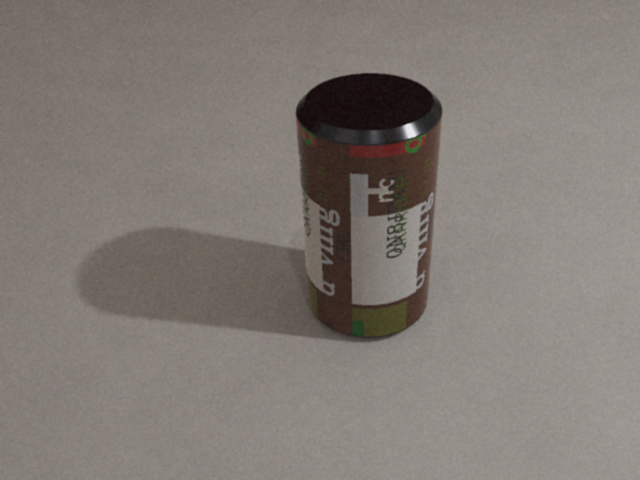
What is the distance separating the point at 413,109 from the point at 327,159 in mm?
44

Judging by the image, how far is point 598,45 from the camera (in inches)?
25.48

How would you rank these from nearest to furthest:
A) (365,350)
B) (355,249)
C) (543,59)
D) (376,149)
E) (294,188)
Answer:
(376,149), (355,249), (365,350), (294,188), (543,59)

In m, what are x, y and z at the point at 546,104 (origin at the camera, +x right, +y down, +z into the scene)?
(0.187, -0.112, 0.554)

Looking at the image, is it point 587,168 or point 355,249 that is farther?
point 587,168

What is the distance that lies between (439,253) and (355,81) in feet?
0.438

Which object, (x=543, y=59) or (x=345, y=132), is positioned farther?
(x=543, y=59)

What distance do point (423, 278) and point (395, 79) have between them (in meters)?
0.100

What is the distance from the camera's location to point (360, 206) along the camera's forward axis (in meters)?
0.296

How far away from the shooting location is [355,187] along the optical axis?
0.954 ft

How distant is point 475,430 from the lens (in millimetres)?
304

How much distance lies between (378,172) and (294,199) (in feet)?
0.582

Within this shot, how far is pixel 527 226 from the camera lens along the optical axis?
1.388ft

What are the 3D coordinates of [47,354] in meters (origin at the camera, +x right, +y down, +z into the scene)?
(-0.143, 0.060, 0.352)

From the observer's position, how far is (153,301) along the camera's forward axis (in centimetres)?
38.1

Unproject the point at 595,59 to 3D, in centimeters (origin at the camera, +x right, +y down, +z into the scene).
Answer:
(25.5, -16.7, 62.1)

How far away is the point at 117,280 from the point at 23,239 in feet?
0.276

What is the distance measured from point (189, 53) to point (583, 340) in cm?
48.6

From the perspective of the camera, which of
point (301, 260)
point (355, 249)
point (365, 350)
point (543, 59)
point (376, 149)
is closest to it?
point (376, 149)

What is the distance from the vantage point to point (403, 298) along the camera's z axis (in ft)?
1.100

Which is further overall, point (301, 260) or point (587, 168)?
point (587, 168)

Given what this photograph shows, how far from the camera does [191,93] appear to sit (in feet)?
1.963

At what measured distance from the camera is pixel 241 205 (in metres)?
0.454
